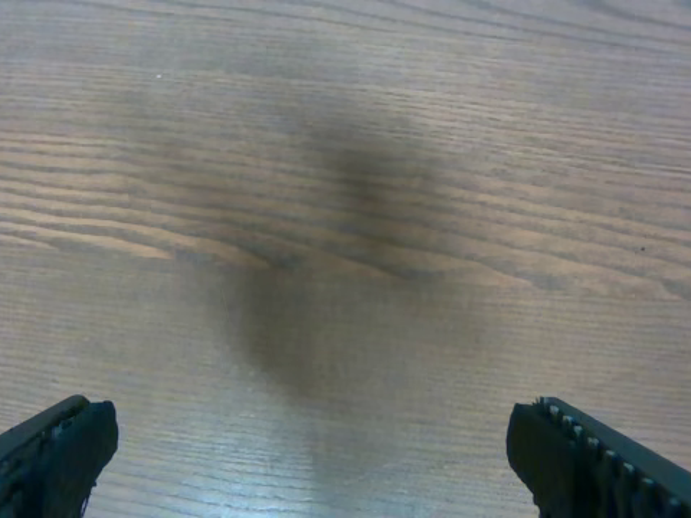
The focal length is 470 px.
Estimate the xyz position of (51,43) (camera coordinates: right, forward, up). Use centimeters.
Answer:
(-21.9, 33.1, 16.0)

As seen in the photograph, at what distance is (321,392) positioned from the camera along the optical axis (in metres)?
0.263

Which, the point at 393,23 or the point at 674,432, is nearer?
the point at 674,432

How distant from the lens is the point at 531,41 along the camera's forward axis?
354mm

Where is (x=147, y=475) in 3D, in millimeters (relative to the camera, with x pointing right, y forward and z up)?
(-106, 243, -116)

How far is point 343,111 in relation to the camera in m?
0.325

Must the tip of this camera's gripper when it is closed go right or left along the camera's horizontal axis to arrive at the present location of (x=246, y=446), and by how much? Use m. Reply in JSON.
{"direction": "left", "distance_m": 0.047}

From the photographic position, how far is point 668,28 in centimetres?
36.5

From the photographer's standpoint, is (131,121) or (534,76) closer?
(131,121)

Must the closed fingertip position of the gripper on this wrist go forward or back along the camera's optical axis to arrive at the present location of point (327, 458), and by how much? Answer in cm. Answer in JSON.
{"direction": "forward", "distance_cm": 15.7}

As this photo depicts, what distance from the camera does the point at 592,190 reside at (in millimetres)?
315

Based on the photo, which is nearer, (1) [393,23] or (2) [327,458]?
(2) [327,458]

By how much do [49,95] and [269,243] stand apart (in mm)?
196

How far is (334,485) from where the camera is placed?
24.8 centimetres

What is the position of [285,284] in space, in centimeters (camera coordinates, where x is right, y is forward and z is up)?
(-3.7, 28.2, -1.5)

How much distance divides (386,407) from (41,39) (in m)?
0.358

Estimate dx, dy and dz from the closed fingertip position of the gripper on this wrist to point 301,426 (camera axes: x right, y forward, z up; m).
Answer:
(-0.018, 0.161, -0.058)

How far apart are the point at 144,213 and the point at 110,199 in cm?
2.6

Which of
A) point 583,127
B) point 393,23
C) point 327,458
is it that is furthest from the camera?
point 393,23

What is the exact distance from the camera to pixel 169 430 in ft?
0.823

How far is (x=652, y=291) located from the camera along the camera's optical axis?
0.966ft

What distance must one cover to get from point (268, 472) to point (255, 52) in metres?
0.282

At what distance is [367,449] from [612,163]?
24.6cm

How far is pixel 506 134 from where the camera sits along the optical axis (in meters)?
0.326

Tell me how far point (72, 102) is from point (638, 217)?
0.389 m

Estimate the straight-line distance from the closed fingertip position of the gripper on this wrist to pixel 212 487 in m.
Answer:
0.184

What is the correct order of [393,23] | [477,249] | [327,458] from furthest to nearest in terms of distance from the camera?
[393,23] → [477,249] → [327,458]
